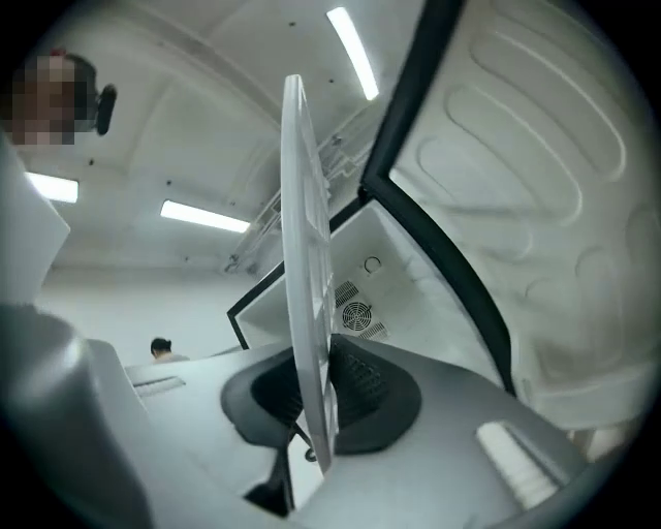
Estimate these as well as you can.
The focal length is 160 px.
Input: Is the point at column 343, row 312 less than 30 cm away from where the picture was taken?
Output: No
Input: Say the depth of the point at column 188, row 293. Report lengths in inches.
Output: 83.9 in
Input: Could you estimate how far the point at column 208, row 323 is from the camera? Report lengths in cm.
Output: 211.9 cm
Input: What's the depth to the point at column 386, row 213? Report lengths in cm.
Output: 23.4 cm
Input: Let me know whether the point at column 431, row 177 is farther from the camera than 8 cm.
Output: Yes
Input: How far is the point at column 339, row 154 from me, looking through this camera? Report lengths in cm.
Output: 229.2 cm
